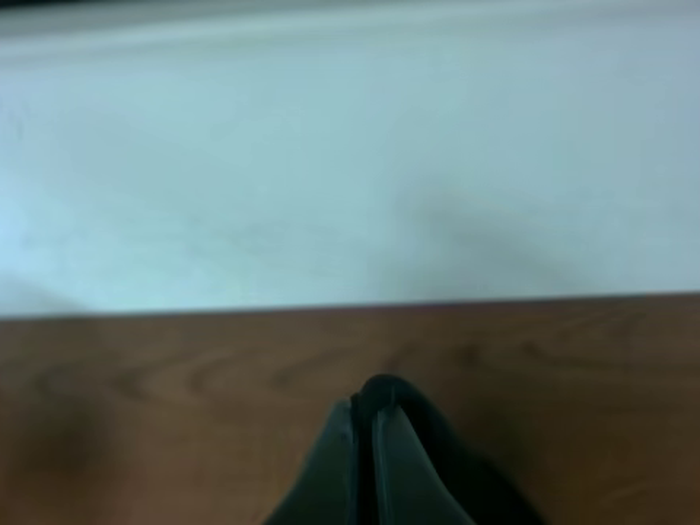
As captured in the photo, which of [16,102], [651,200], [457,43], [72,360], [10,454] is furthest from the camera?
[72,360]

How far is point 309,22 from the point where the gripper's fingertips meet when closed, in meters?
0.36

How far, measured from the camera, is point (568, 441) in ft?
1.60

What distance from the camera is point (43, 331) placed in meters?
0.67

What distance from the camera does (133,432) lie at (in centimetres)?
54.9

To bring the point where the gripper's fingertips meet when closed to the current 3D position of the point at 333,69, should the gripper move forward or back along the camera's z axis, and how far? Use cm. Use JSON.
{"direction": "forward", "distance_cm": 30.5}

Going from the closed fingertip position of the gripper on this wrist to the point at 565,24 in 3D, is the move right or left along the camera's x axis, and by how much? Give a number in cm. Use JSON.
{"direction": "right", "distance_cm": 16.7}

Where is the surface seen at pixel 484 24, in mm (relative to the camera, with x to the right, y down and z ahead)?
(107, -188, 368)

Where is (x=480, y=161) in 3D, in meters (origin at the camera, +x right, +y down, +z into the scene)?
(0.128, -0.099, 0.461)

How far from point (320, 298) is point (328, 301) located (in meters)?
0.01

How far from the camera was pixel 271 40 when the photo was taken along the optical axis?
38.6 cm

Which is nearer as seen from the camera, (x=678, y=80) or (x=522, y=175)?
(x=678, y=80)

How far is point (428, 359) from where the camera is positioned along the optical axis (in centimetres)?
57.1

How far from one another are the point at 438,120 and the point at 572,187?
0.16 m

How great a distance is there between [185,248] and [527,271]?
414 millimetres

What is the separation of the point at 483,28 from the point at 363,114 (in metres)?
0.12

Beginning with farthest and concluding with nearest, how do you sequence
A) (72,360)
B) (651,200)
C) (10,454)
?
(72,360) → (10,454) → (651,200)

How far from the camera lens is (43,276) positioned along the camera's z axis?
0.61m

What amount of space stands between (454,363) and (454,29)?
36.3cm

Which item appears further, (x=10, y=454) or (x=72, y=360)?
(x=72, y=360)

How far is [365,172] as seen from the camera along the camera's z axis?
0.48 m

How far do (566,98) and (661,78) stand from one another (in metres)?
0.08

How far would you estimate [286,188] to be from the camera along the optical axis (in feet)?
1.63

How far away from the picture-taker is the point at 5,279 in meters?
0.62

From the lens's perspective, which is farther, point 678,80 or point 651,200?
point 651,200

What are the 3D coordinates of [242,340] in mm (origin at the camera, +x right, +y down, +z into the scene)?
(-139, 102, 620)

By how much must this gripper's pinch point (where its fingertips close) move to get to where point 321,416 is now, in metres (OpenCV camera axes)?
(-0.034, 0.140, 0.442)
